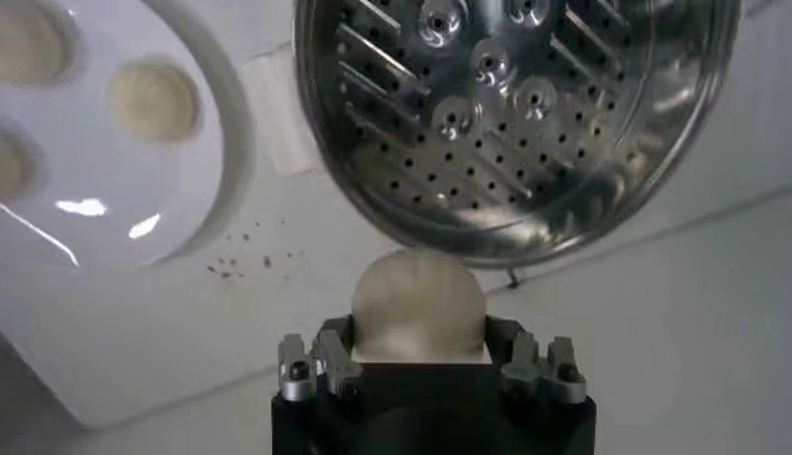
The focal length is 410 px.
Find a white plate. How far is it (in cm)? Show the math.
Position in the image: (116, 200)
Edge pixels: (11, 134), (222, 134)
Size in pixels = 222 - 11 = 211 px
Real size ≈ 21.9 cm
Depth = focal length * real size / size in pixels = 410 * 21.9 / 211 = 42.6 cm
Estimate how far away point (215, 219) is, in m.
0.487
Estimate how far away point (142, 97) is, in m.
0.425
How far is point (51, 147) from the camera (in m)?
0.434
